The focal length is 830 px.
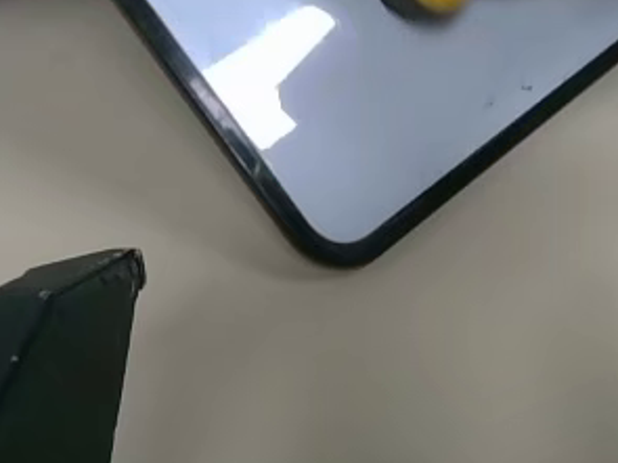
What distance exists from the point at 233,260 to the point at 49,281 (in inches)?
3.72

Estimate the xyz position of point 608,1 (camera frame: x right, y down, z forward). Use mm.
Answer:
(75, -58, 200)

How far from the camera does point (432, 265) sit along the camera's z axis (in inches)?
6.69

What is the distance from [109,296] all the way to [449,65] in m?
0.11

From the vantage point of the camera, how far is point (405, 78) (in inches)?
7.03

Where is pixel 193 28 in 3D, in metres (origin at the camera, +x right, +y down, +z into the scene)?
(-0.023, -0.041, 0.167)

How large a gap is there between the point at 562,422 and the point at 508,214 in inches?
2.06

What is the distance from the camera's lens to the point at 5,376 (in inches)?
2.68

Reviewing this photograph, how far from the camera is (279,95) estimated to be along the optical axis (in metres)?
0.17

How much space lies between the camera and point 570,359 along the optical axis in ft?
0.48

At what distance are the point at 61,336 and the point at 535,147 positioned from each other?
136 millimetres

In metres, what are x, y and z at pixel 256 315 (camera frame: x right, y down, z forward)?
(-0.010, 0.017, 0.167)

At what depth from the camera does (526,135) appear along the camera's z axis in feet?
0.61

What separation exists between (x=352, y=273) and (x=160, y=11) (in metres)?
0.07

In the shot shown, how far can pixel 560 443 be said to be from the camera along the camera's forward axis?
13.6cm

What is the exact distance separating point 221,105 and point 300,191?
0.02m

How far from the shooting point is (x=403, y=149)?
0.17m

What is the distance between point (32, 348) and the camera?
71 mm
